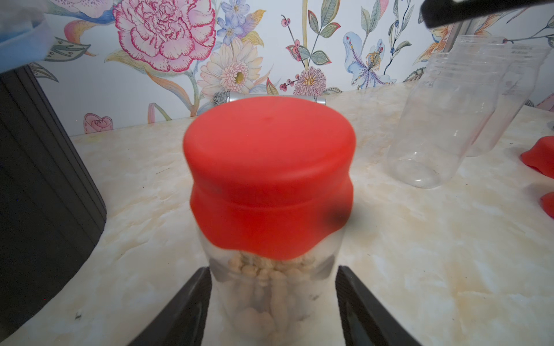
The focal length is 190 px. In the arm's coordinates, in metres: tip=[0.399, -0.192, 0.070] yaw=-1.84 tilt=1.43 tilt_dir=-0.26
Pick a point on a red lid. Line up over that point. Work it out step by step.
Red lid: at (256, 176)
Spot straight below the gripper: (275, 330)
Offset right in the image ≈ -0.004 m
Offset up in the image ≈ -0.009 m (measured parallel to the ground, though from here the point appears above the landing spot)
Image right, in the arm's axes = (cos(yaw), sin(yaw)) = (cos(-1.84), sin(-1.84)) = (-0.266, -0.964)
Image up, in the arm's axes = (-sin(yaw), cos(yaw)) = (0.964, -0.266)
Move = offset right × image right + offset up × image up = -0.004 × (-0.266, -0.964) + (-0.009) × (0.964, -0.266) = (-0.008, 0.006) m
New position = tip + move = (0.399, -0.192) + (-0.008, 0.006) = (0.391, -0.186) m
Distance to move = √((-0.008)² + 0.006²) = 0.010 m
Already lined up (within 0.02 m)? 0.010 < 0.02, so yes
